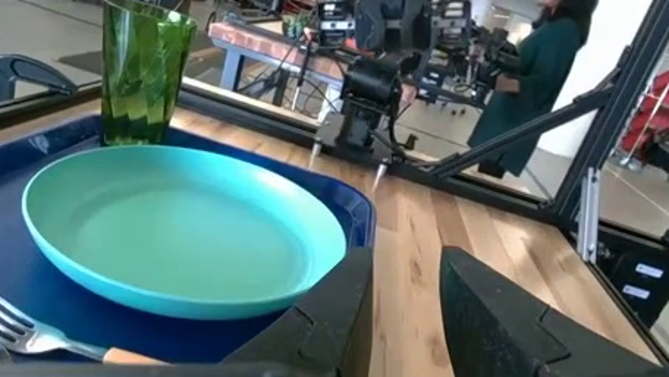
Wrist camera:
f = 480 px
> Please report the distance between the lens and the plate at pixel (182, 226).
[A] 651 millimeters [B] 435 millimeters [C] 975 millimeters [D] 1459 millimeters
B
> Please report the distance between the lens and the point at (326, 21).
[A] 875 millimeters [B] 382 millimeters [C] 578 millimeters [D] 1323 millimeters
C
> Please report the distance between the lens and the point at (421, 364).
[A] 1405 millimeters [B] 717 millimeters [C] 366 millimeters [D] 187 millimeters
C
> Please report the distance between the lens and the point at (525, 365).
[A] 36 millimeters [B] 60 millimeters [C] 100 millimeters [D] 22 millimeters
B
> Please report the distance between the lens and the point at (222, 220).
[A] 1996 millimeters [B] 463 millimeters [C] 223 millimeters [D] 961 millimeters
B
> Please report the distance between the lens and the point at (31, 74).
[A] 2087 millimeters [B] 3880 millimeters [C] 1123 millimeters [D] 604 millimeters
D
